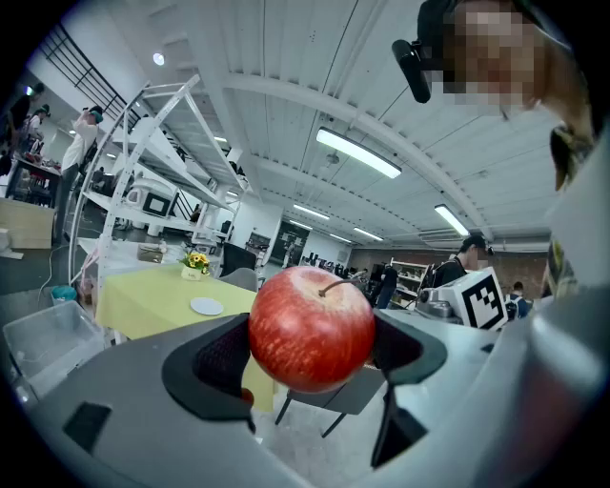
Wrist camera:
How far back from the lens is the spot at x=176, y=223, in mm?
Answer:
Looks like 1008 millimeters.
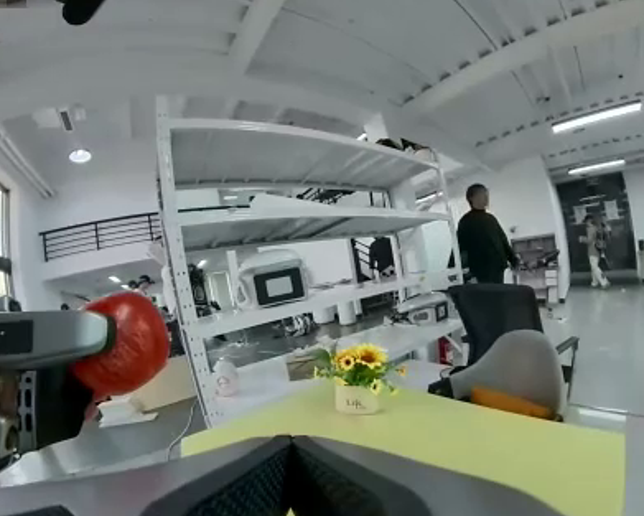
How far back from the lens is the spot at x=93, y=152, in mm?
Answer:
Looks like 4774 millimeters.
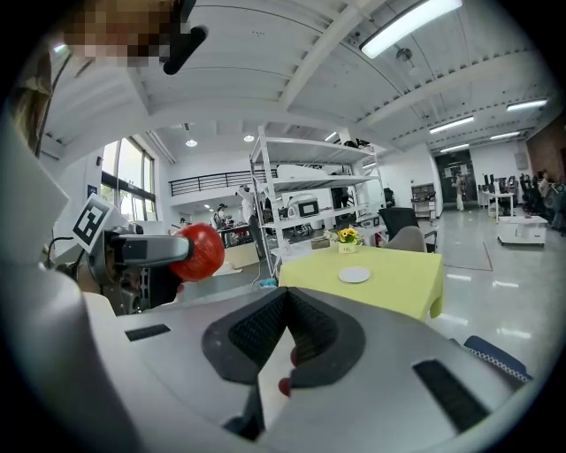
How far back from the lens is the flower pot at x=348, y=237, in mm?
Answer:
Looks like 868 millimeters.
